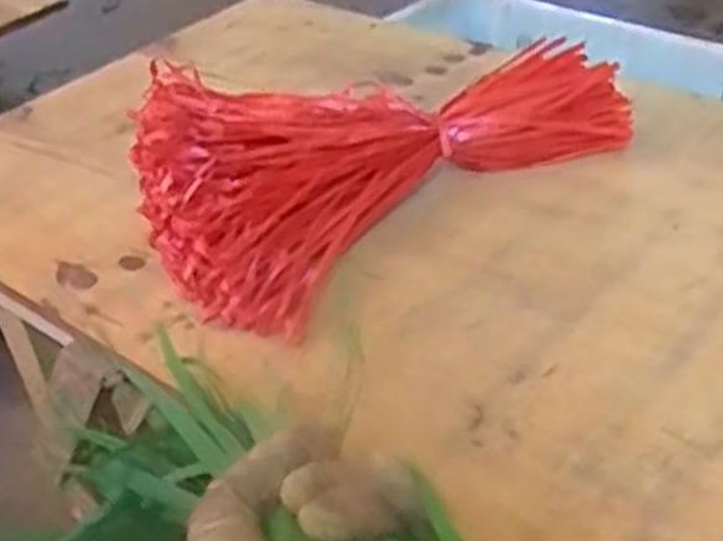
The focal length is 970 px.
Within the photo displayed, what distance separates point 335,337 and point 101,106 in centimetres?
37.0

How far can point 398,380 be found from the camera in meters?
0.504

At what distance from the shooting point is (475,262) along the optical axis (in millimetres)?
582

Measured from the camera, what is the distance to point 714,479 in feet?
1.435

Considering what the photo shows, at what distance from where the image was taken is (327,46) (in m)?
0.895

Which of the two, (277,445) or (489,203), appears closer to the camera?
(277,445)

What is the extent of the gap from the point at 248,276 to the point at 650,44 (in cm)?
107.4

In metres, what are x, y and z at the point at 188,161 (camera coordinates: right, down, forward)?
(-0.101, -0.064, 0.567)

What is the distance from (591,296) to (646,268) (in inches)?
1.73

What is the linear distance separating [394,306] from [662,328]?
148mm

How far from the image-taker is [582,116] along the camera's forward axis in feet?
2.174

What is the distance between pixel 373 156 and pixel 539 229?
0.377 ft

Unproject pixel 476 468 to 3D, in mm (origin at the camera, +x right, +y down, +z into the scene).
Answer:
(54, 93, 453)

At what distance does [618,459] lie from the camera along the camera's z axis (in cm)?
45.1

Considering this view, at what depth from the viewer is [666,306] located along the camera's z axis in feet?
1.765

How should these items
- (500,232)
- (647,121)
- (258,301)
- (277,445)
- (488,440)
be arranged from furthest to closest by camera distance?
(647,121) → (500,232) → (258,301) → (488,440) → (277,445)

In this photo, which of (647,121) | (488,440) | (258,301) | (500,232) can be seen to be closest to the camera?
(488,440)

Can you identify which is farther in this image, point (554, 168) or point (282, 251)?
point (554, 168)

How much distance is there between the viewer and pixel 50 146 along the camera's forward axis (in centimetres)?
75.5

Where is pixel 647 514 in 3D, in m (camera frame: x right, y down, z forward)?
(0.127, 0.108, 0.426)

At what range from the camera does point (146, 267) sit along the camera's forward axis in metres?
0.617

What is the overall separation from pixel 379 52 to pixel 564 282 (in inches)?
15.88
